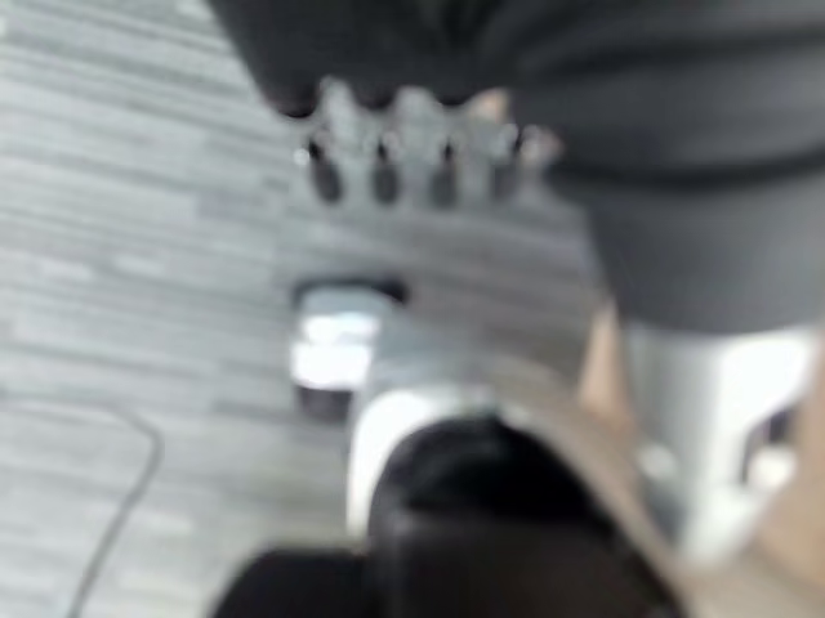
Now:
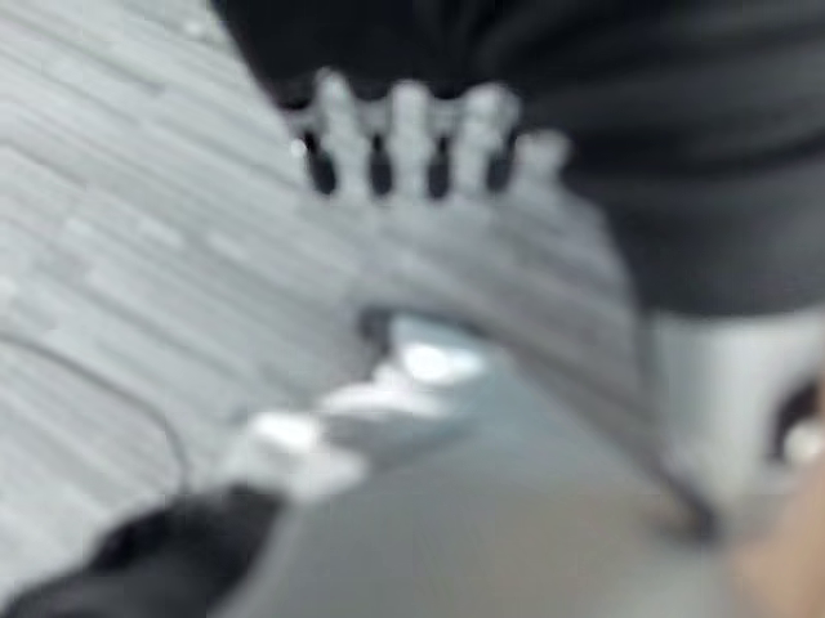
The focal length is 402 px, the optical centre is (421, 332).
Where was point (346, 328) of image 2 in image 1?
[284, 310]
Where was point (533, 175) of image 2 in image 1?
[410, 123]
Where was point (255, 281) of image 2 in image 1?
[183, 291]
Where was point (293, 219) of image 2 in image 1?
[194, 222]
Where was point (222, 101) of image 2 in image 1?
[65, 110]
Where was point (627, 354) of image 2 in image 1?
[520, 268]
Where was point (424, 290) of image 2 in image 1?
[342, 258]
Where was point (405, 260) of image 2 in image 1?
[316, 235]
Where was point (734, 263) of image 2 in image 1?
moved
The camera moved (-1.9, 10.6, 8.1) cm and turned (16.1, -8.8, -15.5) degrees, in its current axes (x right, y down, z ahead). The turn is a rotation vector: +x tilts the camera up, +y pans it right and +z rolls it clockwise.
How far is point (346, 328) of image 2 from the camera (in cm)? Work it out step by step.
Same point in image 1: (284, 310)
Lens distortion: small
Without the rotation = (284, 310) rotated by (-16.1, 8.8, 15.5) degrees = (344, 395)
Disparity in y = 395 - 328 = 67 px
Pixels from centre = 395 - 332 = 63 px
Depth = (focal length * move down - pixels from centre * move ahead) / disparity = (402 * 10.6 - 63 * 8.1) / 67 = (4261.2 - 510.3) / 67 = 3750.9 / 67 = 56.0 cm
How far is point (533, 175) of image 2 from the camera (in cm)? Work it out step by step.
Same point in image 1: (410, 123)
Lens distortion: small
Without the rotation = (410, 123) rotated by (-16.1, 8.8, 15.5) degrees = (507, 260)
Disparity in y = 260 - 175 = 85 px
Pixels from centre = 260 - 332 = -72 px
Depth = (focal length * move down - pixels from centre * move ahead) / disparity = (402 * 10.6 - (-72) * 8.1) / 85 = (4261.2 - (-583.2)) / 85 = 4844.4 / 85 = 57.0 cm
